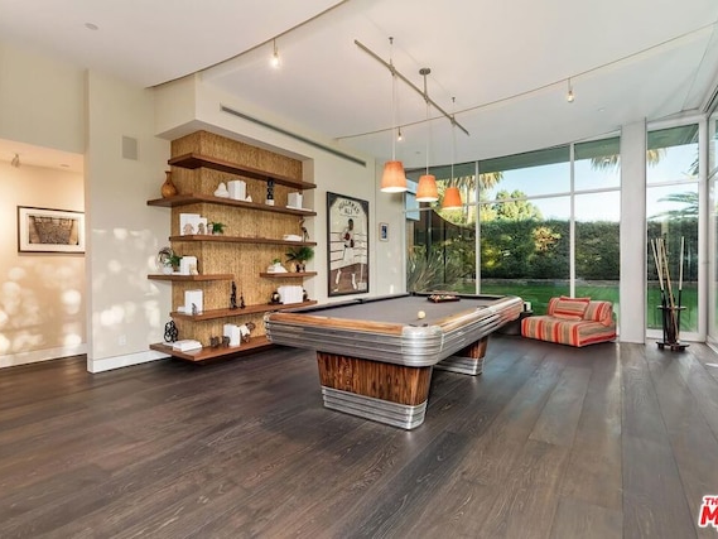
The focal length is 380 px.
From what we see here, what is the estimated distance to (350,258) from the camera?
705 cm

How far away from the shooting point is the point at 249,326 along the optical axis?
5.47 meters

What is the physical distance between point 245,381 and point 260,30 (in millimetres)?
3417

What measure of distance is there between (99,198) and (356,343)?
3.74m

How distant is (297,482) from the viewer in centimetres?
215

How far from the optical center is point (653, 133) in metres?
6.01

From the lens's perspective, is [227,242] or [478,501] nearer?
[478,501]

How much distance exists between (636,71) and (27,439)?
6593 mm

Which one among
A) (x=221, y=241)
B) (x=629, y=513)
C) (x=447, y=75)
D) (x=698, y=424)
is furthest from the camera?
(x=221, y=241)

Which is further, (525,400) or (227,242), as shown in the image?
(227,242)

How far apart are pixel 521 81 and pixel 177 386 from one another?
16.7ft

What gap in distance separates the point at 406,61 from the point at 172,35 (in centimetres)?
229

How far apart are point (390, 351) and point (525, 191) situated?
596 cm

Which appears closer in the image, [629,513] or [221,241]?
[629,513]

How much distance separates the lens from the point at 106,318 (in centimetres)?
448

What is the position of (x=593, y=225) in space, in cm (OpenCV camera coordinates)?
(403, -76, 654)

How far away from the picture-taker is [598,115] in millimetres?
5422

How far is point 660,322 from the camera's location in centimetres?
610

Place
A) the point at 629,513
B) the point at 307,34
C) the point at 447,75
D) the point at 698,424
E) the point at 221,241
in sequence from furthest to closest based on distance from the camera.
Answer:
the point at 221,241 > the point at 447,75 > the point at 307,34 > the point at 698,424 > the point at 629,513

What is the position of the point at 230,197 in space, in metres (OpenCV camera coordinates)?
(-1.73, -0.96, 5.06)

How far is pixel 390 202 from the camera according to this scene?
824cm

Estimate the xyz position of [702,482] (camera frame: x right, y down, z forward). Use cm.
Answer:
(192, 120, 214)

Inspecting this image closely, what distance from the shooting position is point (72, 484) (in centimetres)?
214
